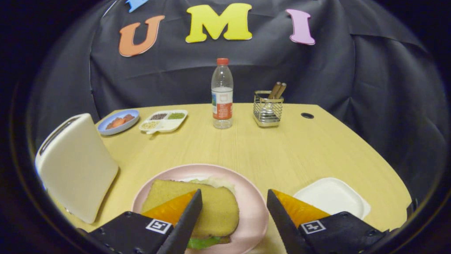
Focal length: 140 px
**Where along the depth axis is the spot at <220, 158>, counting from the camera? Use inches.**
12.7in

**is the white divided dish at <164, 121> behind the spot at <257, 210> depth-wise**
yep

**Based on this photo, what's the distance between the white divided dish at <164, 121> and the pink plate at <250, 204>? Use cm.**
41.6cm

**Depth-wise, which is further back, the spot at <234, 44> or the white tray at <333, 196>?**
the spot at <234, 44>

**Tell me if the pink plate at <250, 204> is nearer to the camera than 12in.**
yep

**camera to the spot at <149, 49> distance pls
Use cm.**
60.6cm

